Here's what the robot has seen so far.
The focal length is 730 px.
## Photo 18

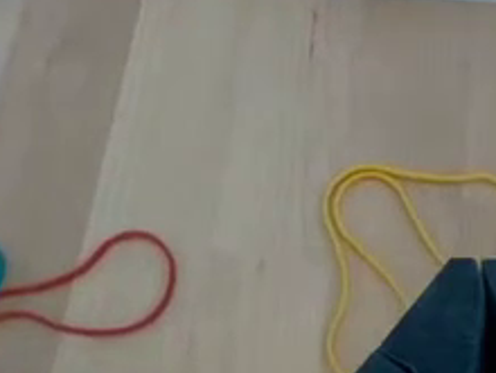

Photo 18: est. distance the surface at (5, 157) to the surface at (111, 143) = 4.0 cm.
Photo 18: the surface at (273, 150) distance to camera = 28.8 cm.
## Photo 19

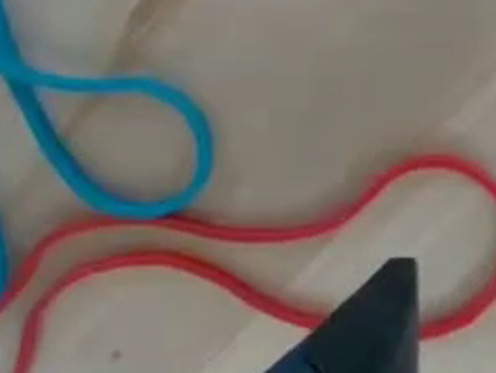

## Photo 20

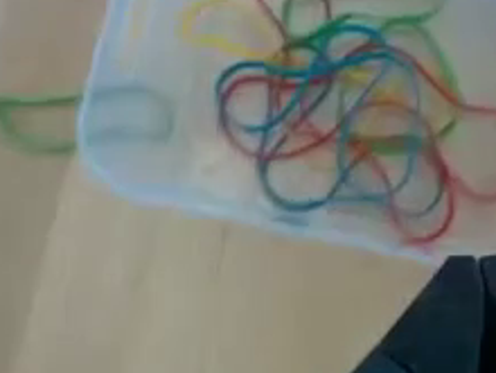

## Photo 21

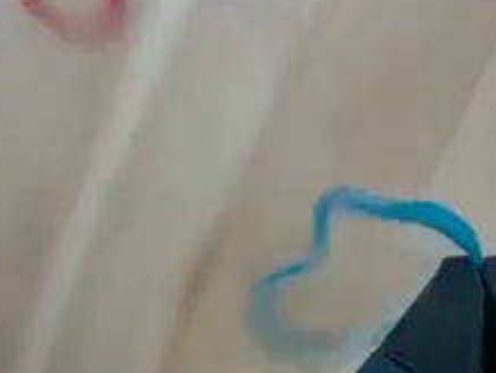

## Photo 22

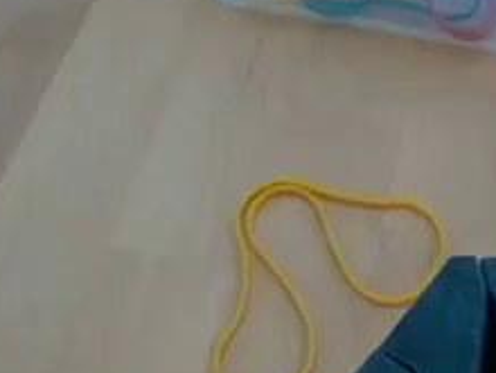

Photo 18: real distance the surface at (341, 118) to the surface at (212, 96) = 5.2 cm.
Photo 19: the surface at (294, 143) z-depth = 12.7 cm.
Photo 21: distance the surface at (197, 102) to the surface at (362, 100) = 4.8 cm.
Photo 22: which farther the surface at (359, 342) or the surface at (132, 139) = The surface at (132, 139).
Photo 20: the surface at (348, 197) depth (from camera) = 31.8 cm.
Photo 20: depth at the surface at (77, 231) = 33.6 cm.
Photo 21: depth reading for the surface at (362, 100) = 20.2 cm.
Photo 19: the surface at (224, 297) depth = 14.0 cm.
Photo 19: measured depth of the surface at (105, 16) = 12.8 cm.
